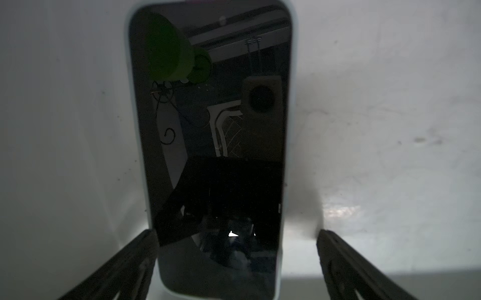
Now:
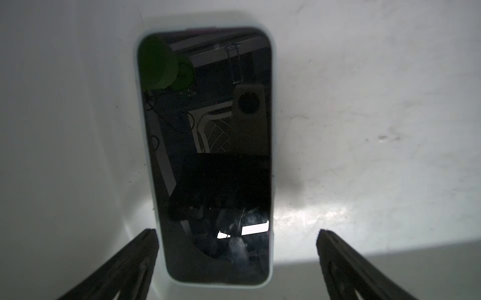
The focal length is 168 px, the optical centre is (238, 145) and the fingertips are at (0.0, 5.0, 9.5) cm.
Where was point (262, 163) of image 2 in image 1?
[274, 171]
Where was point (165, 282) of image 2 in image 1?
[158, 291]
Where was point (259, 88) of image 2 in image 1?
[275, 80]
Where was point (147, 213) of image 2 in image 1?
[140, 215]
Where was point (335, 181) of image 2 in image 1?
[356, 189]
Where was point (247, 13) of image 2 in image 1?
out of view
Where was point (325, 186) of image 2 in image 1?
[344, 194]
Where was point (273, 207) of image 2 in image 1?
[284, 218]
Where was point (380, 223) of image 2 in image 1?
[406, 240]
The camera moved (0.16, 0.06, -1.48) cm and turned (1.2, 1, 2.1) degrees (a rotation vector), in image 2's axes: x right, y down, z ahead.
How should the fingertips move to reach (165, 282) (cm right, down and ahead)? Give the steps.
In image 1: (158, 291)
Lens distortion: small
With the camera's turn undone = (158, 291) rotated by (-1.2, -1, -2.1) degrees = (158, 302)
Shift in y = 302 − 282 = 20 px
Pixels from centre = 302 − 145 = 157 px
Depth = (focal length × move down − pixels from centre × move ahead) / shift = (168 × 0.06 − 157 × (-1.48)) / 20 = (10.08 − (-232.36)) / 20 = 242.44 / 20 = 12.1 cm
Right of the camera ≈ -5.2 cm
Down from the camera ≈ 9.3 cm
Offset = (right, down, depth) − fingertips = (-5.2, 9.3, 12.1) − (0.0, 5.0, 9.5) = (-5.2, 4.3, 2.6) cm
Would closing now pinch that exact spot? no
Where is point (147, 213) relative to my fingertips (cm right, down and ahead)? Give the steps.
In image 1: (140, 215)
Lens distortion: small
With the camera's turn undone = (140, 215) rotated by (-1.2, -1, -2.1) degrees = (138, 224)
Shift in y = 224 − 213 = 11 px
Pixels from centre = 224 − 145 = 79 px
Depth = (focal length × move down − pixels from centre × move ahead) / shift = (168 × 0.06 − 79 × (-1.48)) / 11 = (10.08 − (-116.92)) / 11 = 127 / 11 = 11.5 cm
Right of the camera ≈ -6.2 cm
Down from the camera ≈ 4.3 cm
Offset = (right, down, depth) − fingertips = (-6.2, 4.3, 11.5) − (0.0, 5.0, 9.5) = (-6.2, -0.7, 2.0) cm
Would closing now pinch that exact spot? no
